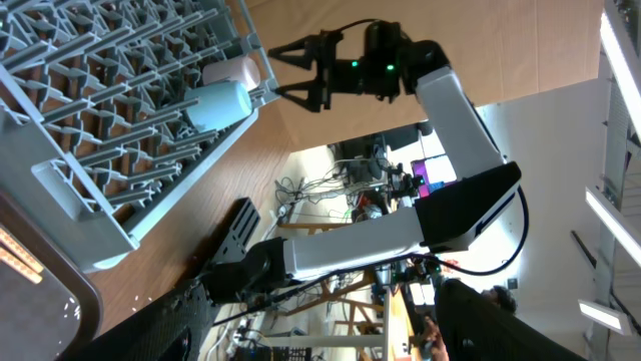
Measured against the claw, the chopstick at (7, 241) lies left.
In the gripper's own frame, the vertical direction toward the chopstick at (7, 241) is down.
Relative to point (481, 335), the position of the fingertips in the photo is higher.
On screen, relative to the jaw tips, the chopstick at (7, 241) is higher.
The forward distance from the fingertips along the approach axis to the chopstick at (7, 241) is 173 mm.
